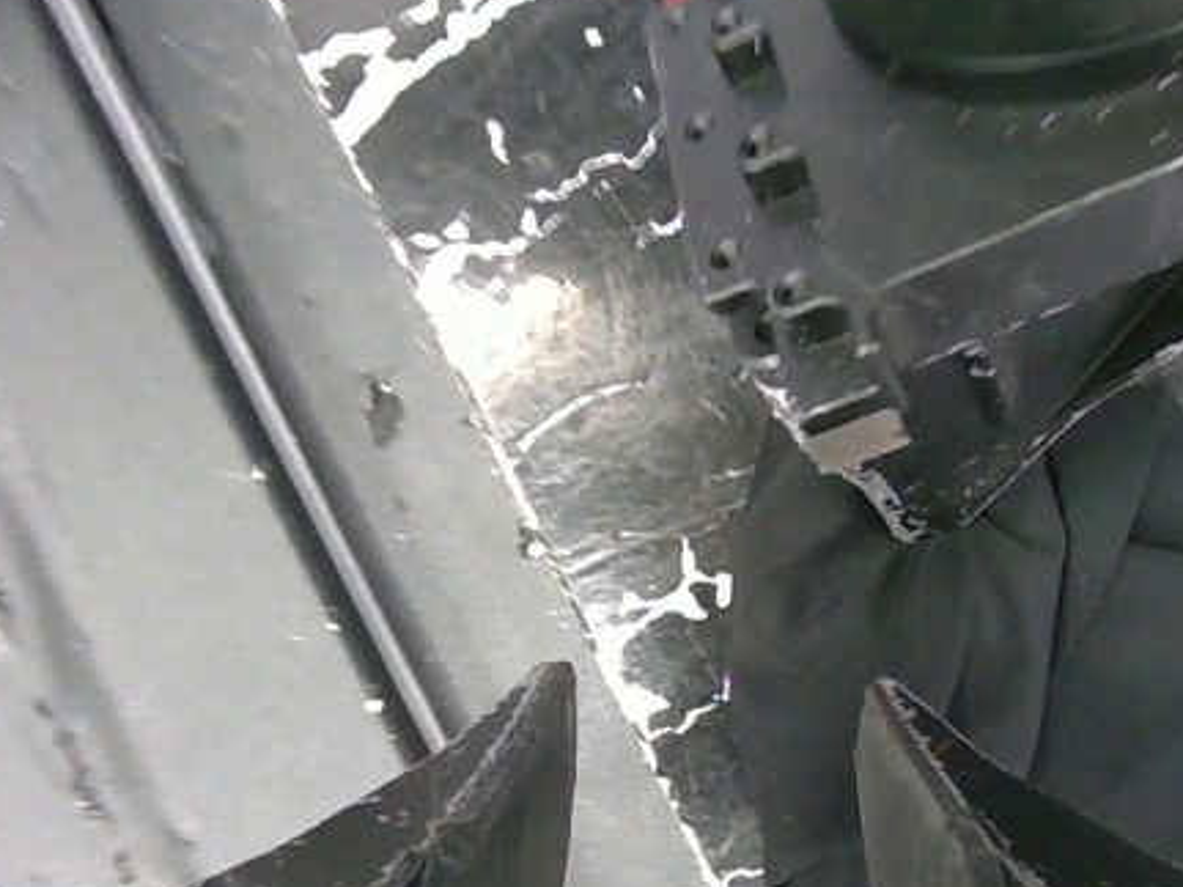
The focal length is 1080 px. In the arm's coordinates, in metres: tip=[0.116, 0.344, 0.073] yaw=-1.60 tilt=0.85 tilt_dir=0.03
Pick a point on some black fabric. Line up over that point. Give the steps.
Black fabric: at (1123, 665)
Going straight down, the gripper lands at: (733, 662)
Offset right in the image ≈ 0.073 m
Offset up in the image ≈ -0.002 m
Image right, in the arm's axes = (cos(yaw), sin(yaw)) = (cos(-1.60), sin(-1.60)) = (-0.029, -1.000)
Image up, in the arm's axes = (-sin(yaw), cos(yaw)) = (1.000, -0.029)
Move = offset right * image right + offset up * image up = 0.073 * (-0.029, -1.000) + (-0.002) * (1.000, -0.029) = (-0.004, -0.073) m
New position = tip + move = (0.116, 0.344) + (-0.004, -0.073) = (0.112, 0.271) m
Length of the move = sqrt((-0.004)^2 + (-0.073)^2) = 0.073 m
Lined up already (within 0.02 m)? 0.073 >= 0.02, so no
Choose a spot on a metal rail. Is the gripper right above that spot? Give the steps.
Metal rail: at (193, 254)
Going straight down, the gripper lands at: (733, 662)
Offset right in the image ≈ -0.108 m
Offset up in the image ≈ 0.081 m
Image right, in the arm's axes = (cos(yaw), sin(yaw)) = (cos(-1.60), sin(-1.60)) = (-0.029, -1.000)
Image up, in the arm's axes = (-sin(yaw), cos(yaw)) = (1.000, -0.029)
Move = offset right * image right + offset up * image up = -0.108 * (-0.029, -1.000) + 0.081 * (1.000, -0.029) = (0.084, 0.106) m
New position = tip + move = (0.116, 0.344) + (0.084, 0.106) = (0.200, 0.450) m
Length of the move = sqrt(0.084^2 + 0.106^2) = 0.135 m
Lined up (within 0.02 m)? 0.135 >= 0.02, so no
